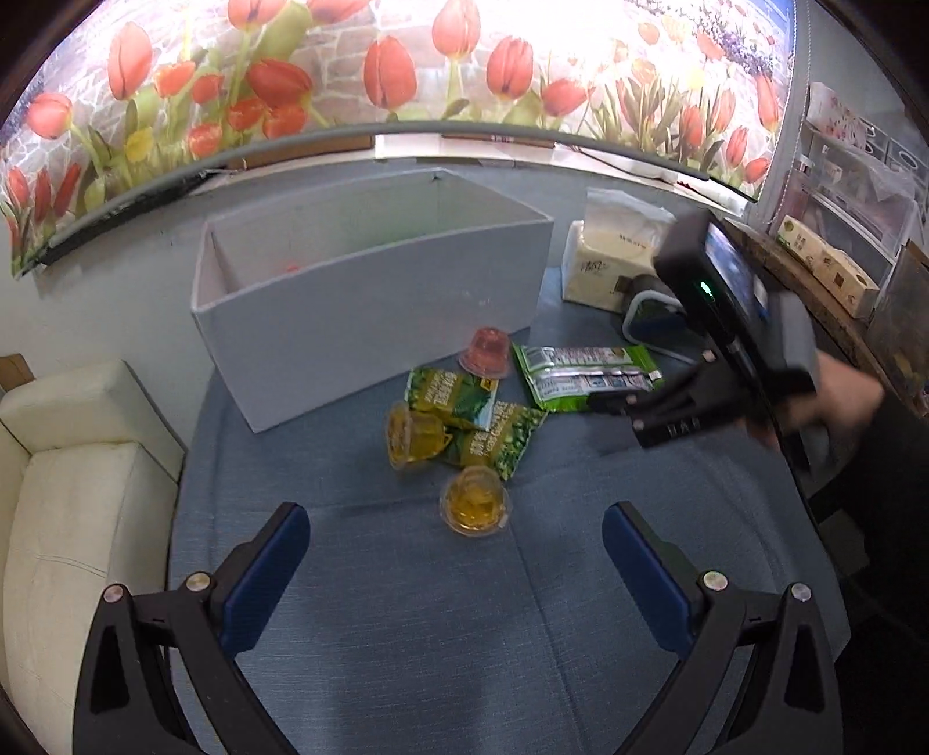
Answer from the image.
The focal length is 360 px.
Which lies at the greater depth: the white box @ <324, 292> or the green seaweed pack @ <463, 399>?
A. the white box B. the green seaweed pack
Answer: B
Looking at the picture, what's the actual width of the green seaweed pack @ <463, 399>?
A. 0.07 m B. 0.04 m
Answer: A
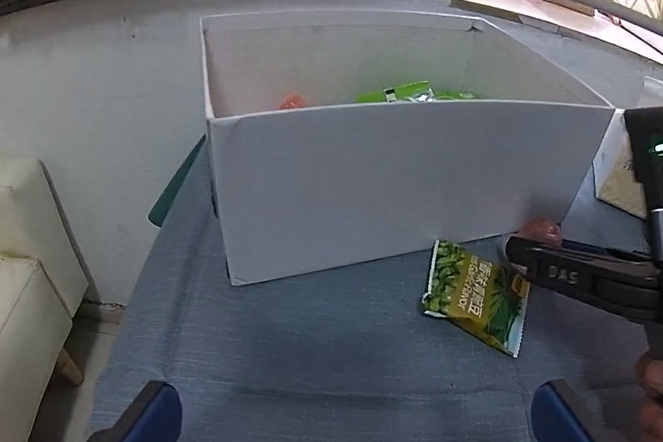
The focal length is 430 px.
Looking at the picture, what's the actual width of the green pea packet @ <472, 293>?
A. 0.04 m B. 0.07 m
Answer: B
